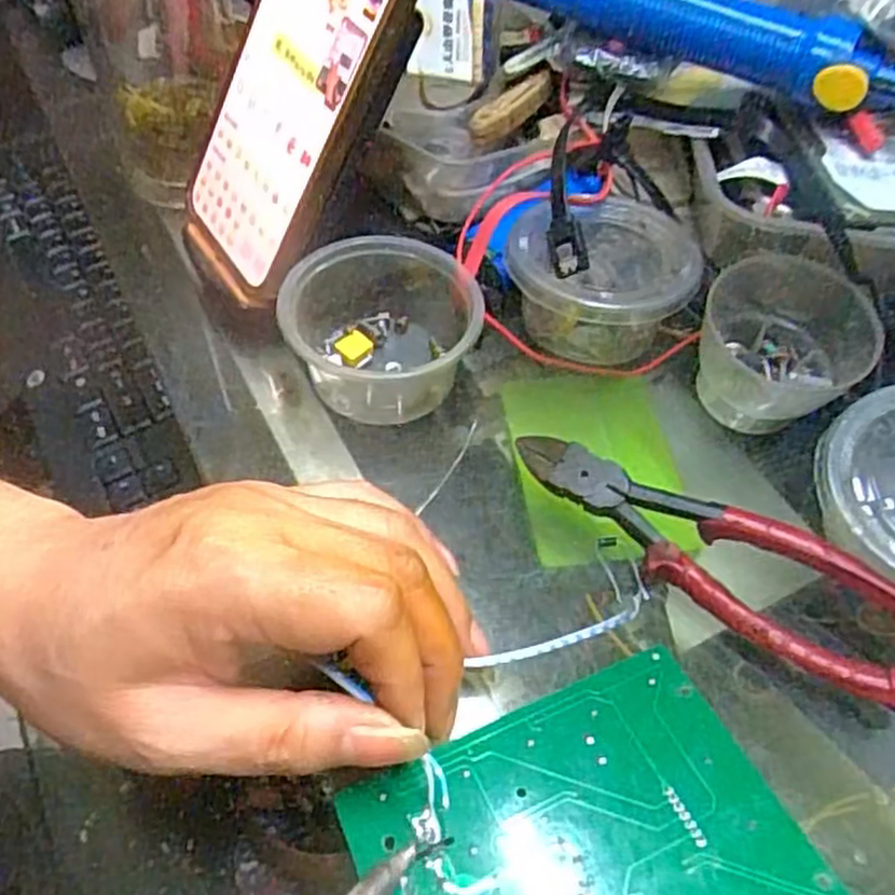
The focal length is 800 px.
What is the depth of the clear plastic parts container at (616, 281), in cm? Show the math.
Opposite edges: (506, 269), (704, 269)
Physical span ≈ 8.6 cm
Span in the image = 704 - 506 = 198 px
Depth = focal length · physical span / span in the image = 800 · 8.6 / 198 = 34.7 cm
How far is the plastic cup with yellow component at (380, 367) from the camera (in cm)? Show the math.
Opposite edges: (276, 323), (483, 323)
Physical span ≈ 8.5 cm
Span in the image = 483 - 276 = 207 px
Depth = focal length · physical span / span in the image = 800 · 8.5 / 207 = 32.9 cm
